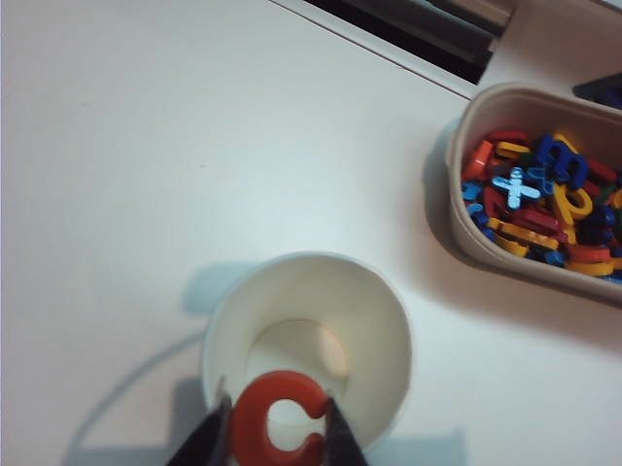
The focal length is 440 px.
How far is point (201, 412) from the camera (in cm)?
21.7
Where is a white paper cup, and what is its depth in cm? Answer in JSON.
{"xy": [318, 316], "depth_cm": 22.4}
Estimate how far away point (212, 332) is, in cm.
14.9
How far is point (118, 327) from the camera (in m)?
0.228
